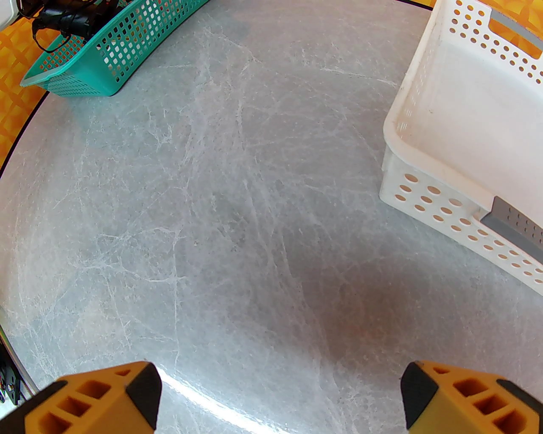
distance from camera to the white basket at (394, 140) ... 12 cm
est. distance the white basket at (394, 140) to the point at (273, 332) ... 14 cm
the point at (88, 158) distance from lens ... 28 cm
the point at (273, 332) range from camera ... 19 cm
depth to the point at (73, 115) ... 32 cm
